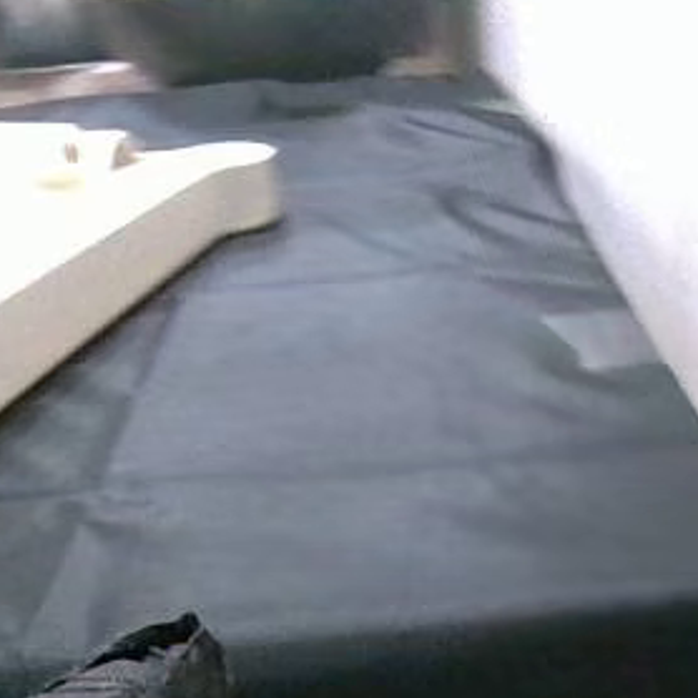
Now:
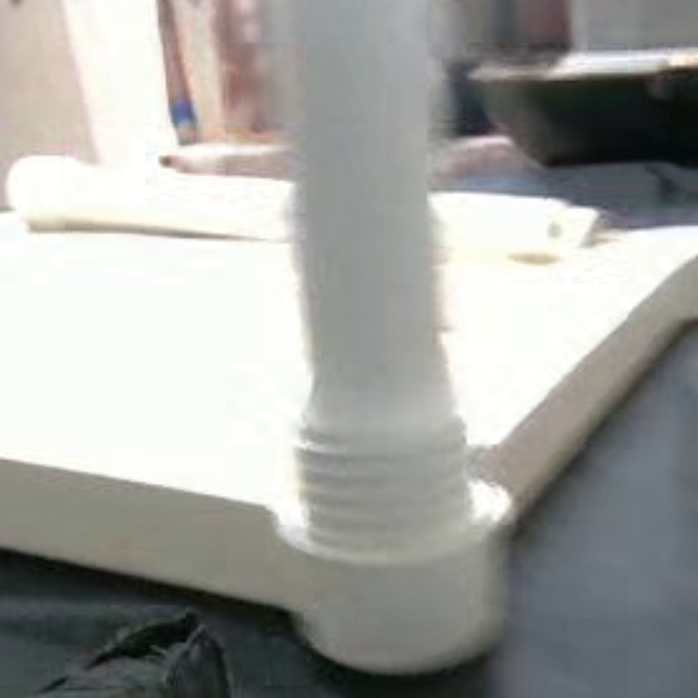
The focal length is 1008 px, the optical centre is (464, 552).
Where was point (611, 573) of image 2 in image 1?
[38, 478]
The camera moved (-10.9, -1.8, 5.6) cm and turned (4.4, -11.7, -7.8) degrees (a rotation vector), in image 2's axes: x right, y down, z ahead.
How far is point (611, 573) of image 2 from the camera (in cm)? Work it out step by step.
Match in image 1: (38, 478)
Lens distortion: small
With the camera's turn undone = (38, 478) rotated by (-4.4, 11.7, 7.8) degrees = (273, 518)
Shift in x = 273 − 611 = -338 px
Pixels from centre = 273 − 464 = -191 px
Depth = (focal length × move right − pixels from centre × move ahead) / shift = (1008 × (-10.9) − (-191) × 5.6) / (-338) = (-10987.2 − (-1069.6)) / (-338) = -9917.6 / (-338) = 29.3 cm
